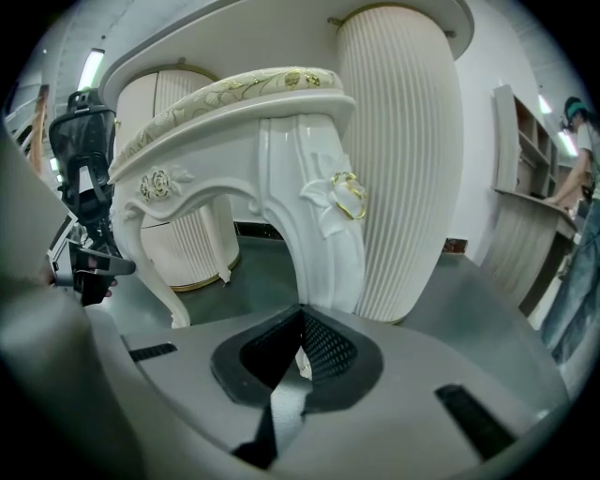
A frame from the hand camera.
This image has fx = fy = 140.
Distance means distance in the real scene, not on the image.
Measured point to point, point x=345, y=157 and point x=338, y=338 are 103mm apart.
The camera is separated from point x=178, y=180 by 92mm.
In camera coordinates, point x=217, y=123 has a depth of 66mm.
